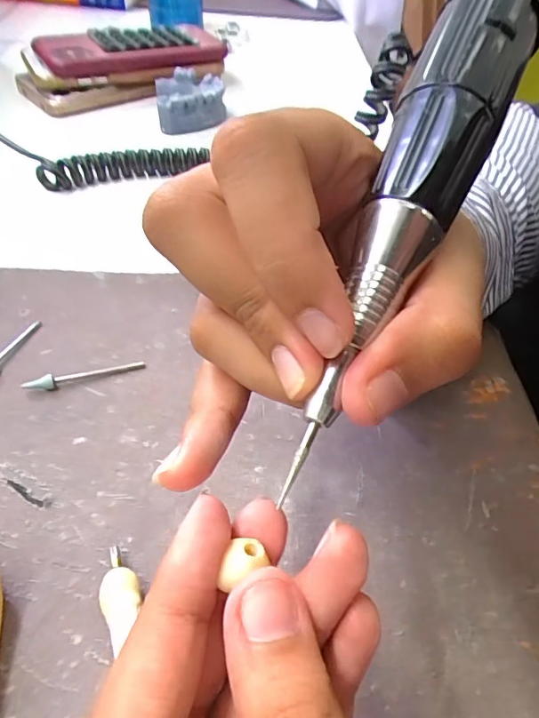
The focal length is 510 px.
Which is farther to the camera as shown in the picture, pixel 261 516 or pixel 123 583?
pixel 123 583

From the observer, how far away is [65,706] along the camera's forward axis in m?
0.139

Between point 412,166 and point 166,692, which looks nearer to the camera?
point 166,692

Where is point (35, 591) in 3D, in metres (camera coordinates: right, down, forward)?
(-0.073, 0.072, 0.159)

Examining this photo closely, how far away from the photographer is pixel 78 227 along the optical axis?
0.335 meters

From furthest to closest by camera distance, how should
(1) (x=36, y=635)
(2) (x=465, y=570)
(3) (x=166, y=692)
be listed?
(2) (x=465, y=570), (1) (x=36, y=635), (3) (x=166, y=692)

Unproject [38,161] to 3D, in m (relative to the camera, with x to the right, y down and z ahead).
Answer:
(-0.142, -0.122, 0.313)

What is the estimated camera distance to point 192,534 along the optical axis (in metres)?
0.101

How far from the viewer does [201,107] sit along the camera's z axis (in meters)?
0.386

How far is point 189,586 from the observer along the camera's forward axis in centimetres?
9.5

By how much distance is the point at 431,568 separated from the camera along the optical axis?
0.173 meters

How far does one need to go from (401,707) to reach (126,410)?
5.50 inches

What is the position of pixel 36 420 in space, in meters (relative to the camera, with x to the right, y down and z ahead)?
(-0.092, 0.025, 0.202)

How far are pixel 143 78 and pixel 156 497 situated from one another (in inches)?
14.25

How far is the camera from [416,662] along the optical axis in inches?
6.03

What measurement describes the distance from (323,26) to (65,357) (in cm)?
59.6

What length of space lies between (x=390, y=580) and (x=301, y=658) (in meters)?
0.088

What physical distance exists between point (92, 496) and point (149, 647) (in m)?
0.102

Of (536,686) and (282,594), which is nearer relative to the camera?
(282,594)

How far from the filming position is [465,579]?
0.562 feet

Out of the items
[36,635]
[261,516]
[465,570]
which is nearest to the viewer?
[261,516]

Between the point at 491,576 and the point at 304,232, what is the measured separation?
14.3 cm

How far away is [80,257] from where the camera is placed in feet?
1.131
